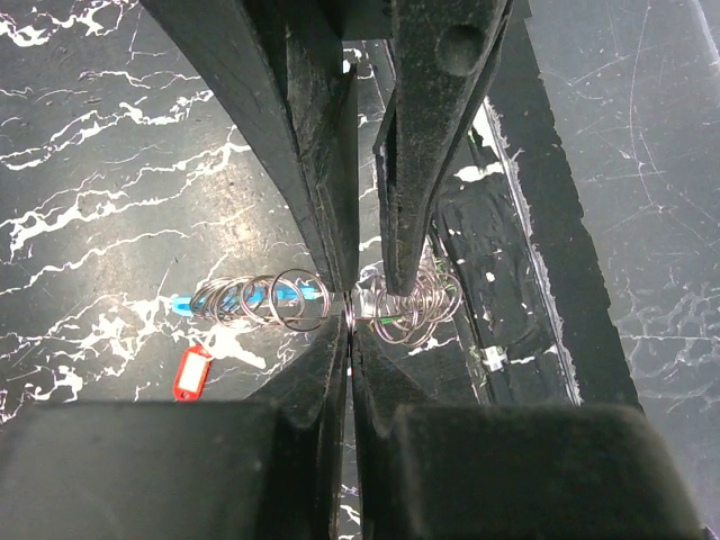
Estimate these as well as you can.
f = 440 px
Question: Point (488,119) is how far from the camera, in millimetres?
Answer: Maybe 373 mm.

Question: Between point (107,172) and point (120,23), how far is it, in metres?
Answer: Somewhere around 0.124 m.

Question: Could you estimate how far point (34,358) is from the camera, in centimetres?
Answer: Maybe 35.4 cm.

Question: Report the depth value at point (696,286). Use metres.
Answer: Depth: 0.385 m.

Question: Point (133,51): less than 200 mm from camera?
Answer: no

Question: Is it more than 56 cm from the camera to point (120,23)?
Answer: no

